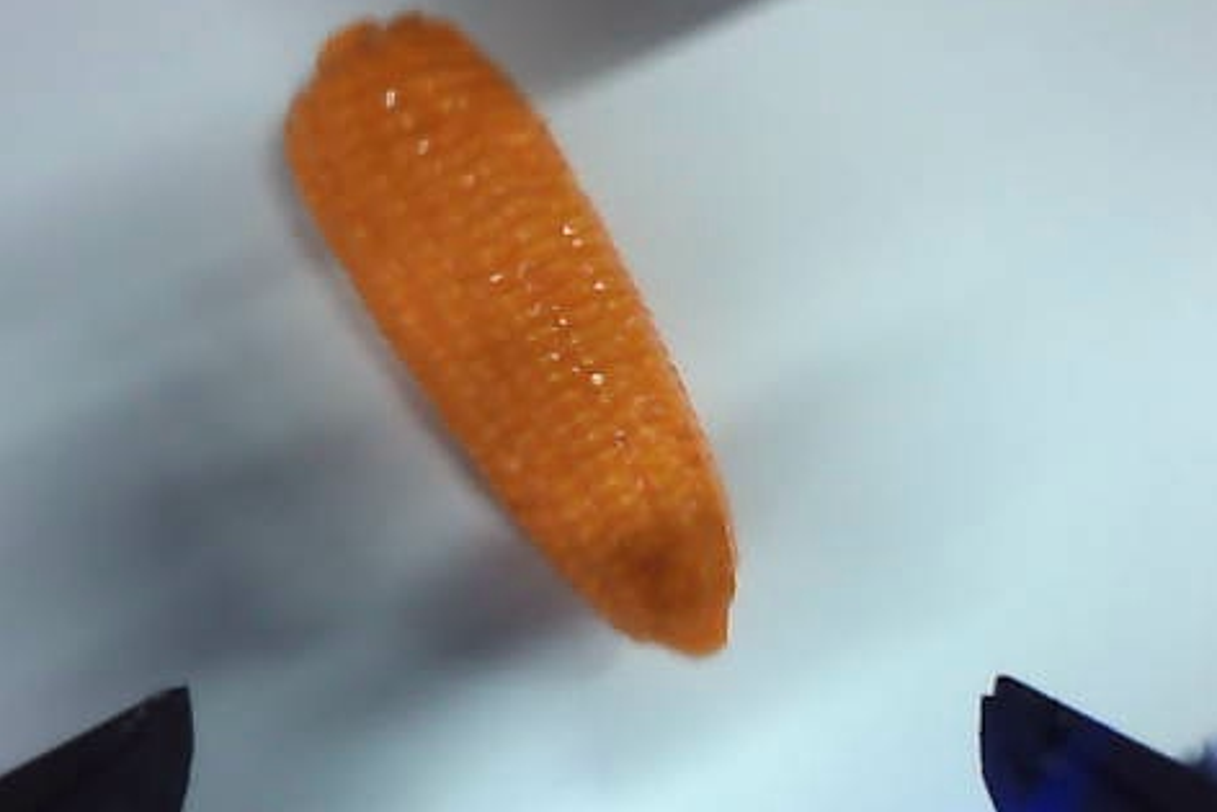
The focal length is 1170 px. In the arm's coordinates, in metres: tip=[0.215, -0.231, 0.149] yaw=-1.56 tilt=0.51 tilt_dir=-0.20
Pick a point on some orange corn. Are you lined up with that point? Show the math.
Orange corn: at (511, 323)
Spot straight below the gripper: (526, 688)
Gap right in the picture ≈ -0.006 m
Gap up in the picture ≈ 0.067 m
Picture right, in the arm's axes = (cos(yaw), sin(yaw)) = (cos(-1.56), sin(-1.56)) = (0.011, -1.000)
Picture up, in the arm's axes = (-sin(yaw), cos(yaw)) = (1.000, 0.011)
Move = gap right × picture right + gap up × picture up = -0.006 × (0.011, -1.000) + 0.067 × (1.000, 0.011) = (0.067, 0.007) m
Goal = tip + move = (0.215, -0.231) + (0.067, 0.007) = (0.282, -0.224) m
Distance to move = √(0.067² + 0.007²) = 0.067 m
Lined up (within 0.02 m)? 0.067 ≥ 0.02, so no
